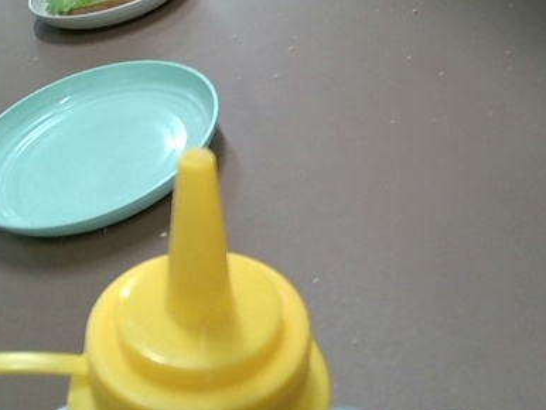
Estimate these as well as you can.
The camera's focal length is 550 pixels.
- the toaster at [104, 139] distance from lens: No toaster in this image.
